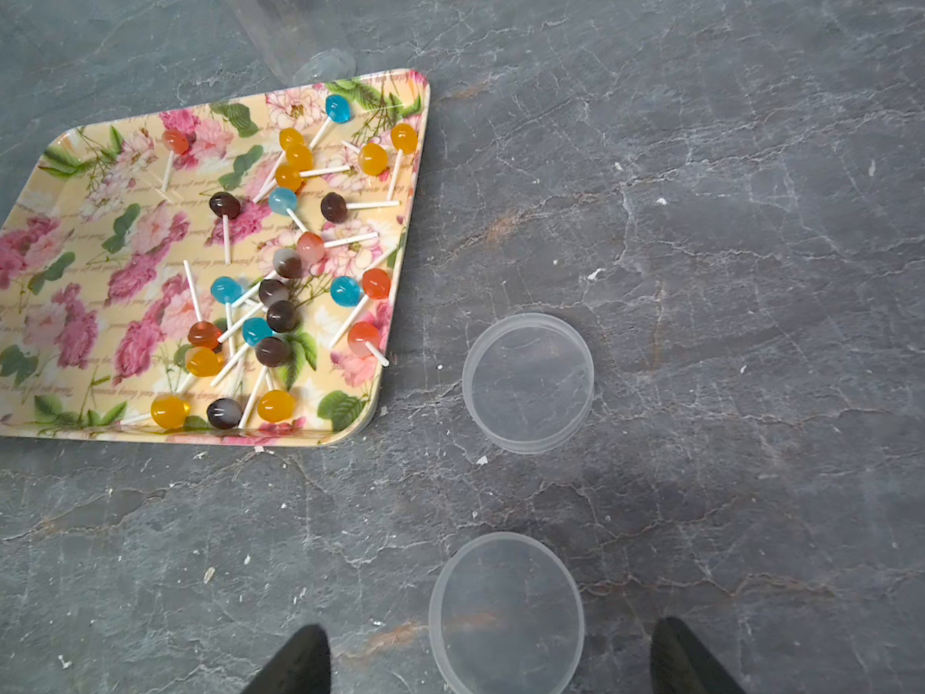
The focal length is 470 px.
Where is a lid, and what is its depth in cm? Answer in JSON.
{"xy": [507, 609], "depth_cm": 17.2}
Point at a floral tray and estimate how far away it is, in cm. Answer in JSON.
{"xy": [62, 343], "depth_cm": 27.7}
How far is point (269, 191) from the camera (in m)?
0.281
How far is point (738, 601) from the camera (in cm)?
15.8
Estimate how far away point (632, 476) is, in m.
0.181
